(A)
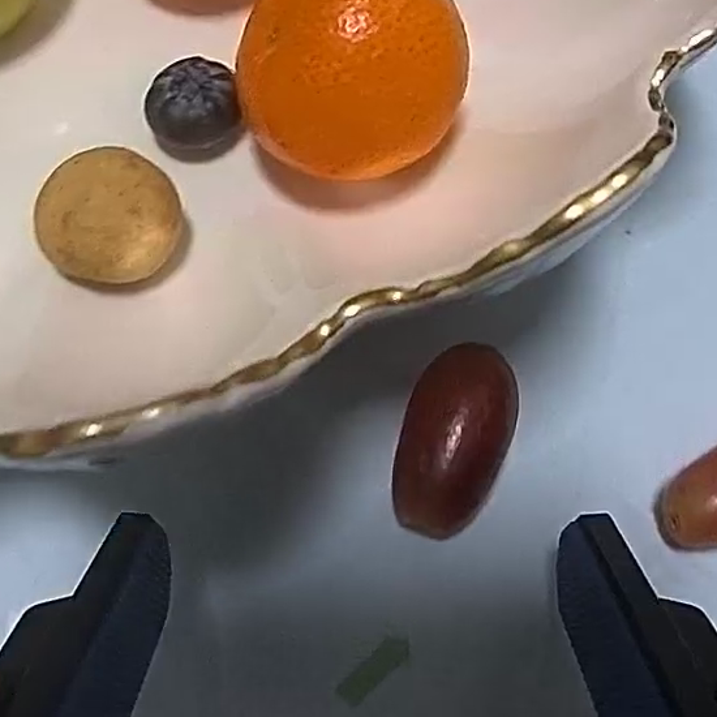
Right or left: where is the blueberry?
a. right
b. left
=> b
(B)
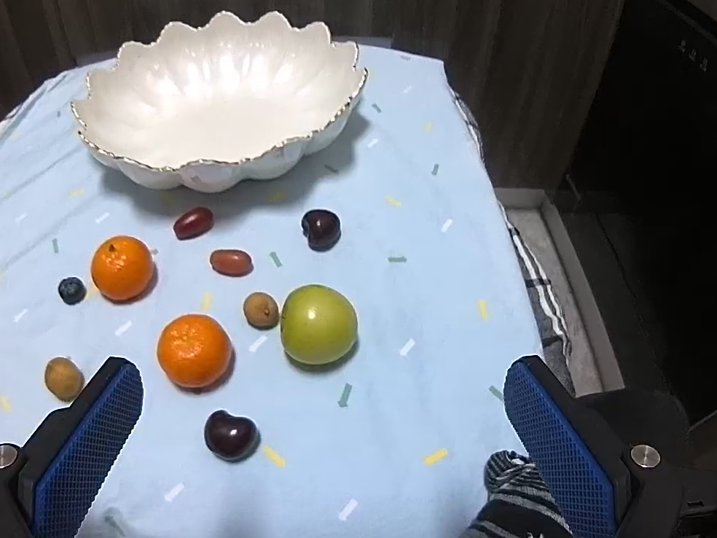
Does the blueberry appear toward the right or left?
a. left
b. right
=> a
